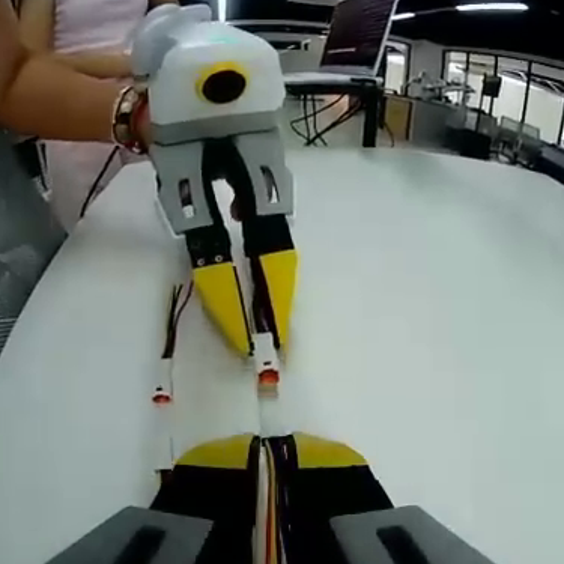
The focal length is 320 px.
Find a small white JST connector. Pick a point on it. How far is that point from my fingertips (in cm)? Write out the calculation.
Where the fingertips would meet: pixel (292, 424), depth: about 12.8 cm
Small white JST connector: pixel (263, 349), depth: about 17.0 cm
Ahead = object depth - fingertip depth = 17.0 - 12.8 = 4.2 cm
Right of the fingertips: about -1.2 cm
Down from the fingertips: about -2.6 cm
Distance = sqrt(ahead^2 + right^2 + down^2) = sqrt(4.2^2 + (-1.2)^2 + (-2.6)^2) = 5.1 cm
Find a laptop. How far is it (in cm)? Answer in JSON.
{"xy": [354, 50], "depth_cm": 51.9}
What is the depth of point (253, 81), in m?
0.120
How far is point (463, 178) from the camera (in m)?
0.477
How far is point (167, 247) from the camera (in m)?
0.278
